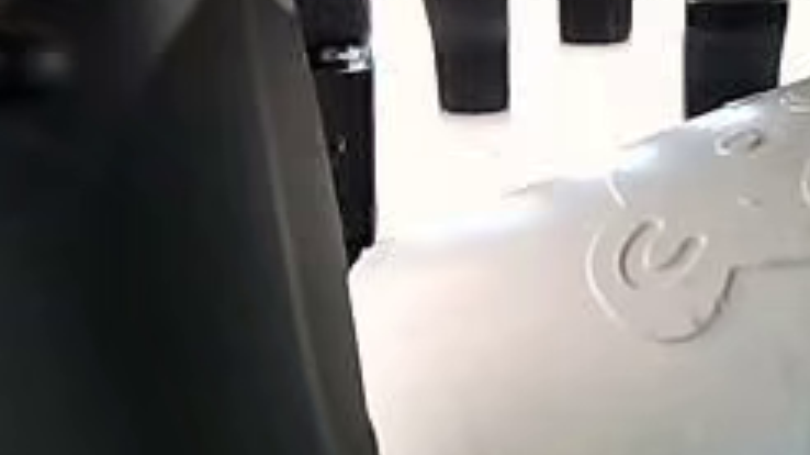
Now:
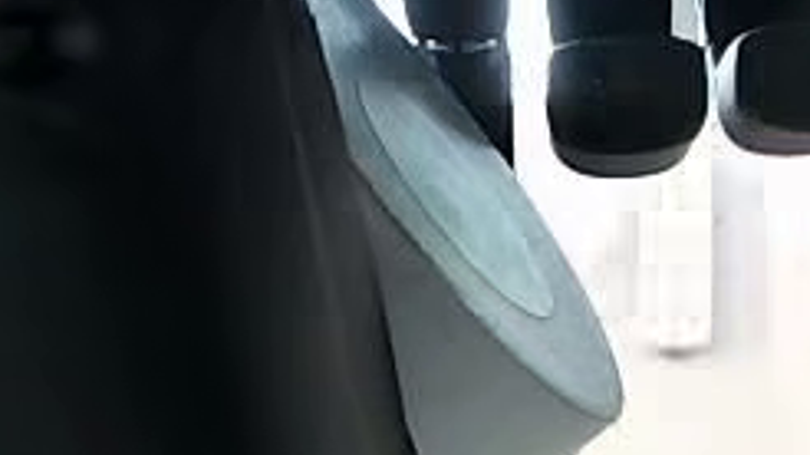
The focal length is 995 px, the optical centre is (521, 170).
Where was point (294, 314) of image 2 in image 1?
on the gripper
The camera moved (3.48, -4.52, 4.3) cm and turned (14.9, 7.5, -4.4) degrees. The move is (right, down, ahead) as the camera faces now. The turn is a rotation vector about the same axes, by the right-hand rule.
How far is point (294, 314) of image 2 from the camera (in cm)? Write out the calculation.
Match in image 1: it moves with the camera, so can't triangulate
Depth ≈ 6.3 cm
